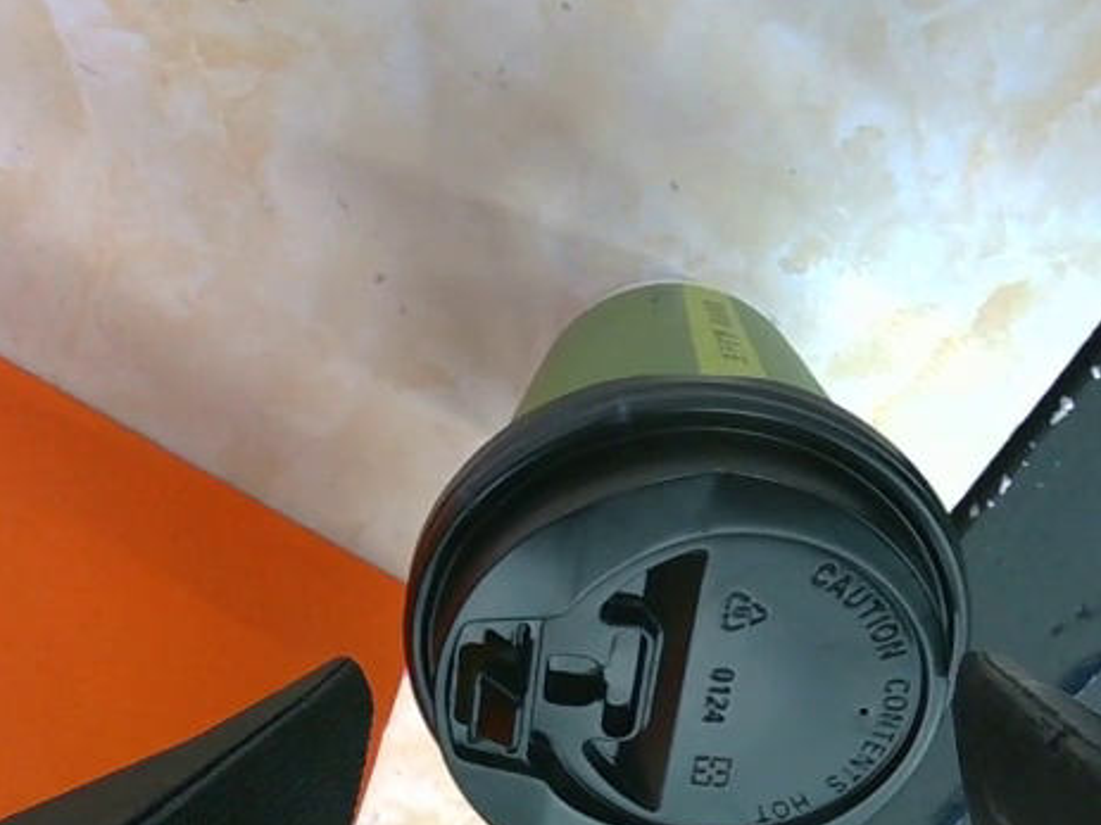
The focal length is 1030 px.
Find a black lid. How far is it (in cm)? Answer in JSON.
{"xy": [690, 595], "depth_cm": 12.8}
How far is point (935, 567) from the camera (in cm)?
13.9
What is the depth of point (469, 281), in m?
0.243
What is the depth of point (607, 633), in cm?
13.1
